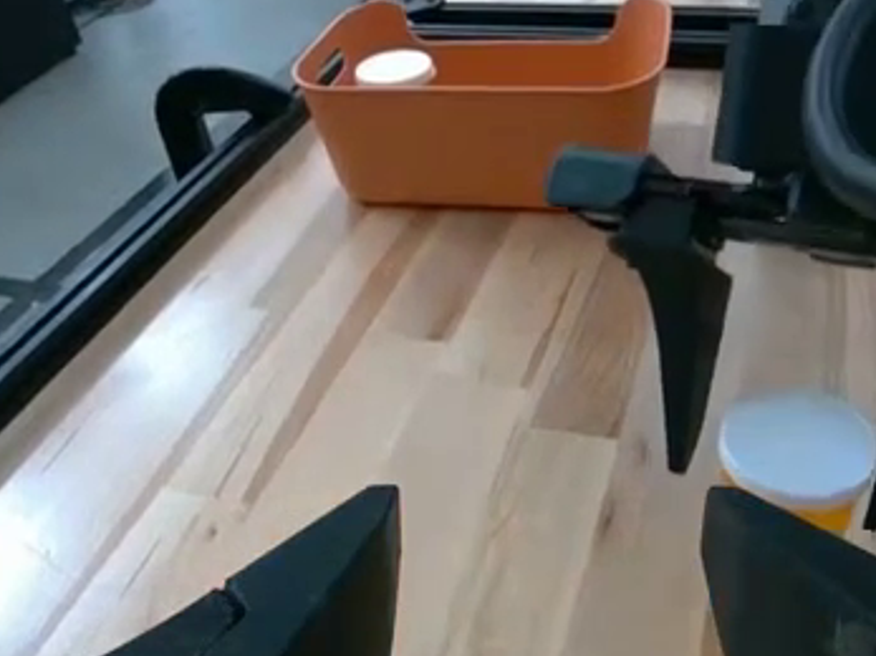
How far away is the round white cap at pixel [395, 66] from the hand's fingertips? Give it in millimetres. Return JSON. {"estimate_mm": 417}
